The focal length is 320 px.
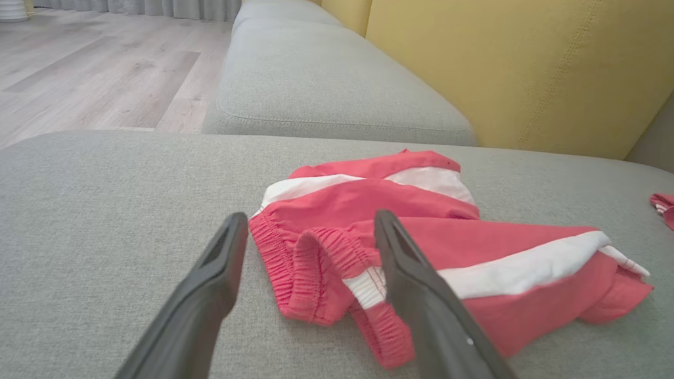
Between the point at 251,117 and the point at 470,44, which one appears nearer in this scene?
the point at 251,117

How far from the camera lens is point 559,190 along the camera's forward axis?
0.40 meters

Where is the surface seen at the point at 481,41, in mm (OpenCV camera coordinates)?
(332, -341, 766)

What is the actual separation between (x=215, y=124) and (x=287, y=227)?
426mm

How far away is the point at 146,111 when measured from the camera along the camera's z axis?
1.27 m

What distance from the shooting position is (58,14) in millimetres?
2637

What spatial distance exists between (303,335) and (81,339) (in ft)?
0.43

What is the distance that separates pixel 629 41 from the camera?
0.57 meters

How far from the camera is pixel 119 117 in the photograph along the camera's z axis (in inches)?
46.80

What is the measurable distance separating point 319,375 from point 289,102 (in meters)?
0.51

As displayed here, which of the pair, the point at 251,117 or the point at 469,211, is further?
the point at 251,117

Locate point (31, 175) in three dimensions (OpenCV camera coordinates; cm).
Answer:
(-30.5, -1.4, 28.7)

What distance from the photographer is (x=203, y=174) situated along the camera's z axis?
32.3 cm

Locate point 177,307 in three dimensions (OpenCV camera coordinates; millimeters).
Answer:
(-35, 26, 67)

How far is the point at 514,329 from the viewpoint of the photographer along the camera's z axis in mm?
185

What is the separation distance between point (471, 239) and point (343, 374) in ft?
0.39

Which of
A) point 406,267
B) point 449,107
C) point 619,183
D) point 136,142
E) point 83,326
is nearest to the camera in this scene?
point 406,267

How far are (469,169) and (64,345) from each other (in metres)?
0.43

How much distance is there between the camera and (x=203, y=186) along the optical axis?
30.2 cm

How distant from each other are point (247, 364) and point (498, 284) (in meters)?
0.15

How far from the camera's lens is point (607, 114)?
643 millimetres

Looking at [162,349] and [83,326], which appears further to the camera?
[83,326]

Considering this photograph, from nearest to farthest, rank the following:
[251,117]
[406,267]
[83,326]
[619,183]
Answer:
[406,267] < [83,326] < [619,183] < [251,117]
